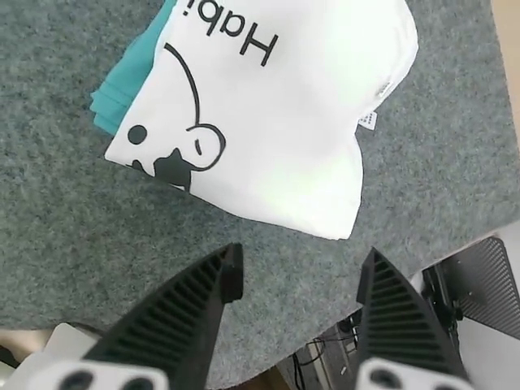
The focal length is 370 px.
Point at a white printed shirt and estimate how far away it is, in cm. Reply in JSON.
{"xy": [268, 122], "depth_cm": 21.0}
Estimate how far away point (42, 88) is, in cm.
23.7
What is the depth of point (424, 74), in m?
0.33
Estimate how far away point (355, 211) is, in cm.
22.0
